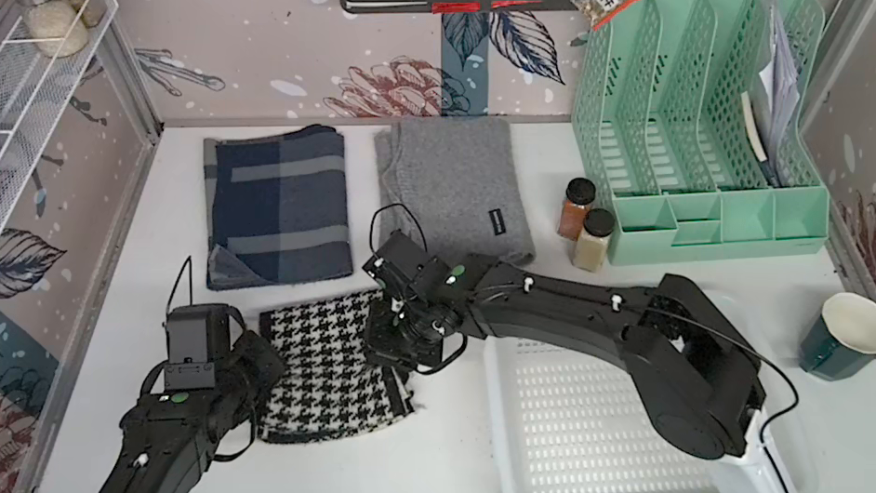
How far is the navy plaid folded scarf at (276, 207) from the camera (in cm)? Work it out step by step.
Physical size: about 22.9 cm
Endpoints: (204, 212), (347, 202)
Size in pixels = sqrt((347 - 204)^2 + (212 - 202)^2) = 143 px
Focal length: about 680 px
Distance = focal length * physical size / size in pixels = 680 * 22.9 / 143 = 108.9 cm
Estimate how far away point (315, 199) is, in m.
1.106
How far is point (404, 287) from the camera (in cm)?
73.7
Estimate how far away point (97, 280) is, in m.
1.090
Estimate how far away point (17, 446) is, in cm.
89.5
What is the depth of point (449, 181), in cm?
109.8
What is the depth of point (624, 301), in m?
0.573
